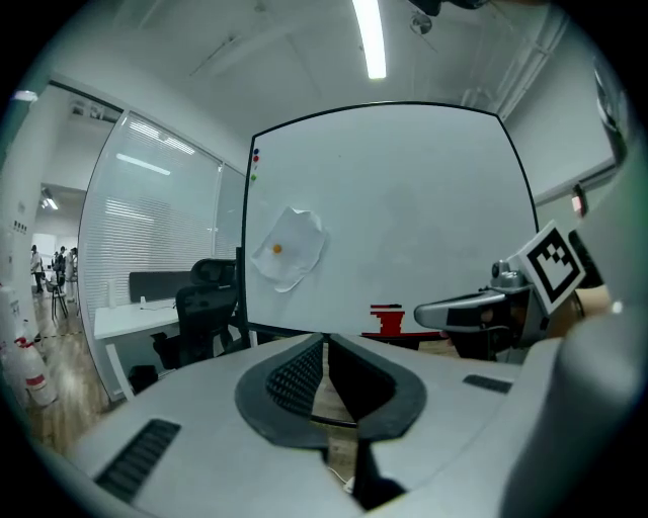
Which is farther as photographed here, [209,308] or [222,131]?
[222,131]

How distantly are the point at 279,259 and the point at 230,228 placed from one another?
1.714m

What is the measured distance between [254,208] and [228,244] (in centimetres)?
154.0

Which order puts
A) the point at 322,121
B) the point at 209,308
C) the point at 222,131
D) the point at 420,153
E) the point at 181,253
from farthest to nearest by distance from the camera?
1. the point at 222,131
2. the point at 181,253
3. the point at 209,308
4. the point at 322,121
5. the point at 420,153

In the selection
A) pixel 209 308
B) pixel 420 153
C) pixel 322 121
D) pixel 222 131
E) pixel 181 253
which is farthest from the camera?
pixel 222 131

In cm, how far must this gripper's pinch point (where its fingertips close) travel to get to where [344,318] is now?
38.8

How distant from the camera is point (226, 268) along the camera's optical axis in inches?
32.49

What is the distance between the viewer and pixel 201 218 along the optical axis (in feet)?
4.612

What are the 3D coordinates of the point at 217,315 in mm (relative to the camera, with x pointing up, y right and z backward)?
(-363, -690, -838)

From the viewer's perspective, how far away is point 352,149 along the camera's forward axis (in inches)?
18.72

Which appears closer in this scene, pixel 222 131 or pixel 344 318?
pixel 344 318

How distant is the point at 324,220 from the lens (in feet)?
1.628

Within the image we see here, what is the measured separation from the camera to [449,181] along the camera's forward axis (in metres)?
0.387

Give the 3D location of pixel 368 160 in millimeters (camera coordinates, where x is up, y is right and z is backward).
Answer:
(340, 151, -461)

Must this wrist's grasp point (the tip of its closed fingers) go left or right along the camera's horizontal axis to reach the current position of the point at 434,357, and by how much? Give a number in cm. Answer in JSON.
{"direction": "right", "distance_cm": 4.8}

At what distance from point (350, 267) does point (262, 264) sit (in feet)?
1.067

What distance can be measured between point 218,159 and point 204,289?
1760 mm

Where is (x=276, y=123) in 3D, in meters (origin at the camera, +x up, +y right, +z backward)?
(2.581, -0.897, -2.277)

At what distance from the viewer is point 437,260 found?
1.308 ft

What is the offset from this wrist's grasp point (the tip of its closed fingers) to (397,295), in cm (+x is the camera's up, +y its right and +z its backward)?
(-5.8, 21.3, -31.9)

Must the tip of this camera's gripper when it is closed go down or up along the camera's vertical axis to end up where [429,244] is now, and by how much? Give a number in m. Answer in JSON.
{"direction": "up", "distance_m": 0.098}

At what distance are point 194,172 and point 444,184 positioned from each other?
2.122 meters

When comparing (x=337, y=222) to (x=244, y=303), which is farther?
(x=244, y=303)

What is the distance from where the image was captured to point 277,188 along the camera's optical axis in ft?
1.805

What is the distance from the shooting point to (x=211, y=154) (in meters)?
1.377

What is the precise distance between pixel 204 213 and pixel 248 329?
1566 millimetres

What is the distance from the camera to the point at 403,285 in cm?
42.5
